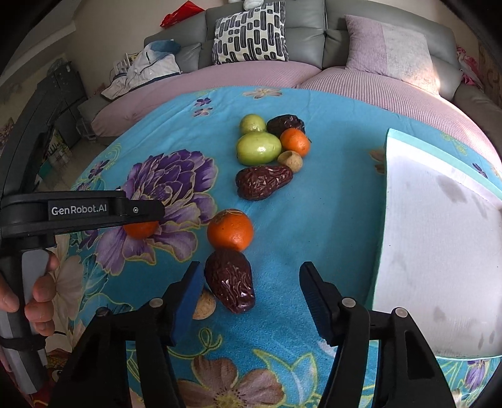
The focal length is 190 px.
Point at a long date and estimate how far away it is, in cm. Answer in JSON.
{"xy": [264, 181], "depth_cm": 16.5}
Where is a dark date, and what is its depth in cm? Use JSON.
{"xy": [286, 124], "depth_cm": 21.3}
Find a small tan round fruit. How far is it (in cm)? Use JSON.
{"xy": [205, 303], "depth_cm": 11.3}
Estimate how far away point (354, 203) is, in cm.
15.8
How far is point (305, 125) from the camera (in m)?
0.253
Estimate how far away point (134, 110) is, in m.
0.732
